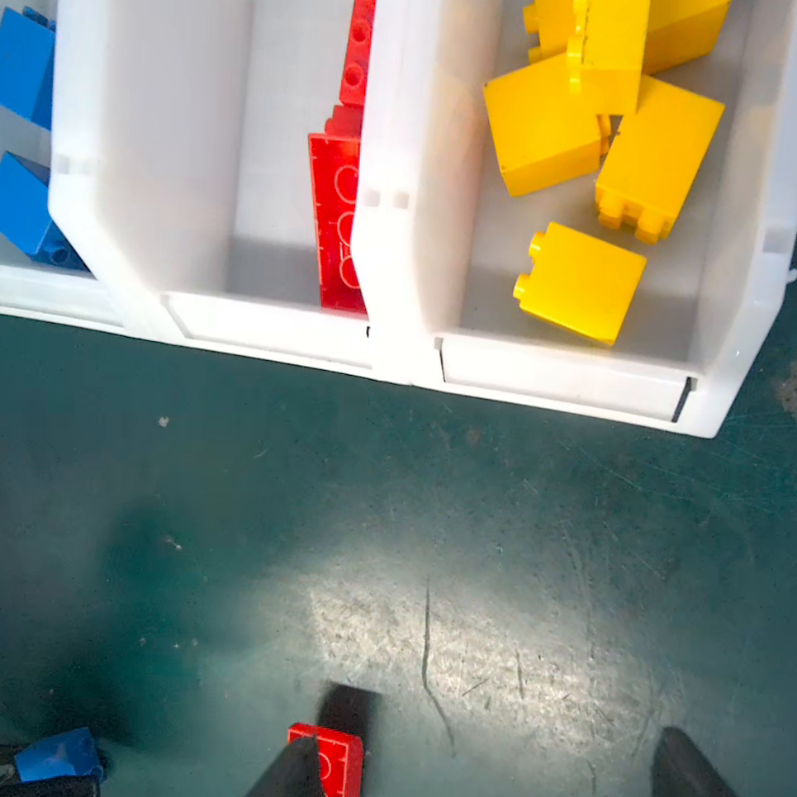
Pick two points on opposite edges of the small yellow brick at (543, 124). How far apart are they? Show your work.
Actual span ~ 3.4 cm
Edge pixels: (494, 142), (583, 110)
Span in the image = sqrt((583 - 494)**2 + (142 - 110)**2) = 95 px
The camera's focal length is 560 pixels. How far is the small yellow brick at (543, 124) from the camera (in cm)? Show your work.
Distance from the camera = focal length * actual span / span in the image = 560 * 3.4 / 95 = 20.0 cm
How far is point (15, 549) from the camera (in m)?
0.320
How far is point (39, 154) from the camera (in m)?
0.285
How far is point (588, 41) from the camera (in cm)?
17.3
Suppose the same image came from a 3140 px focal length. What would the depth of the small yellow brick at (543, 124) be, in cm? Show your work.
Distance from the camera = focal length * actual span / span in the image = 3140 * 3.4 / 95 = 112.4 cm
